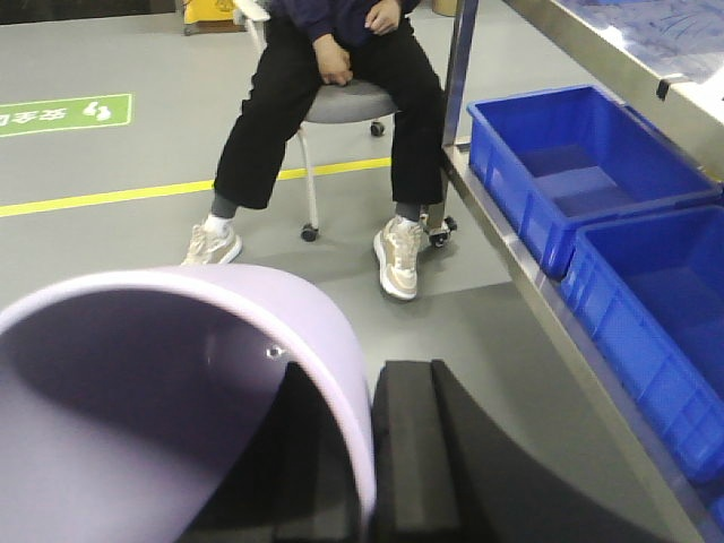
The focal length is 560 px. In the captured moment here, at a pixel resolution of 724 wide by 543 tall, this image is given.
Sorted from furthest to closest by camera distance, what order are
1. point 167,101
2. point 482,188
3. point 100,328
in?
point 167,101 > point 482,188 > point 100,328

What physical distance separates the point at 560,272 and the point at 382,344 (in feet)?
1.798

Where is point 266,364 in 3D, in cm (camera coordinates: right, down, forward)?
(-2.9, 3.4, 17.1)

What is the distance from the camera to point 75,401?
0.123 meters

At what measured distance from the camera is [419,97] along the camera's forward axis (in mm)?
1469

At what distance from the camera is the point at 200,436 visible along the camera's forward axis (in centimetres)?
15.3

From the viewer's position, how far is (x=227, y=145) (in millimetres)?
1548

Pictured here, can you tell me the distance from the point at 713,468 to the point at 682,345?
26.3 cm

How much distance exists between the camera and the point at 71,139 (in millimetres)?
2201

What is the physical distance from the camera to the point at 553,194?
1.324 metres

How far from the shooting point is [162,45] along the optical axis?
290.0cm

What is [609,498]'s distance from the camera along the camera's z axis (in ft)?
3.938

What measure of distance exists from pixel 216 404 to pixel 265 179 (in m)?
1.454

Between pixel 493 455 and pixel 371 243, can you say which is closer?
pixel 493 455

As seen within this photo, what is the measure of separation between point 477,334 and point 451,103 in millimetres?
617

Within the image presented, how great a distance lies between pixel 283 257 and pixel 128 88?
1.362 meters

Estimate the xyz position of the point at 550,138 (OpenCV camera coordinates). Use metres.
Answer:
(0.492, -0.298, 1.460)

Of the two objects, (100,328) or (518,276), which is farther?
(518,276)

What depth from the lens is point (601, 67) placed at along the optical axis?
815mm

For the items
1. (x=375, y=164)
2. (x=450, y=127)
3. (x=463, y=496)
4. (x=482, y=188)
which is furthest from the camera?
(x=375, y=164)

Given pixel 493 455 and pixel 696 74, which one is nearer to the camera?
pixel 493 455

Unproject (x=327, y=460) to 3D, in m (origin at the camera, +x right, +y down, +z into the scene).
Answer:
(-0.005, 0.032, 0.085)

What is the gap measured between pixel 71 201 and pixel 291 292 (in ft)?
6.689
